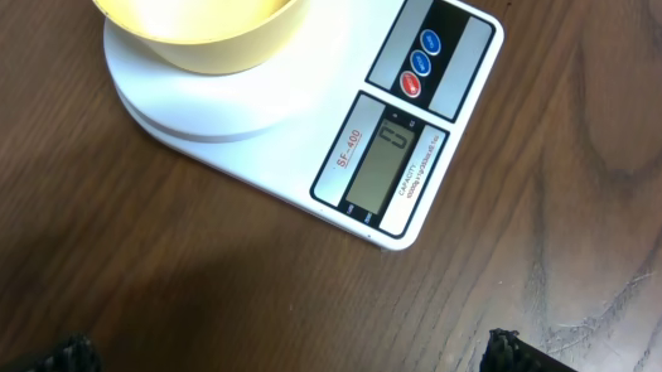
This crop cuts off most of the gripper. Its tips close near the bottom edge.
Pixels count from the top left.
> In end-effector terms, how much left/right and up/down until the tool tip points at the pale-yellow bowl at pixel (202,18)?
4.9 centimeters left and 7.1 centimeters up should do it.
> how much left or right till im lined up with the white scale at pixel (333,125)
It's 2.3 centimeters right.
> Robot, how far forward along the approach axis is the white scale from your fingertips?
Estimated 15.4 centimeters.
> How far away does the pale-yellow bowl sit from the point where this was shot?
About 22.2 centimeters.
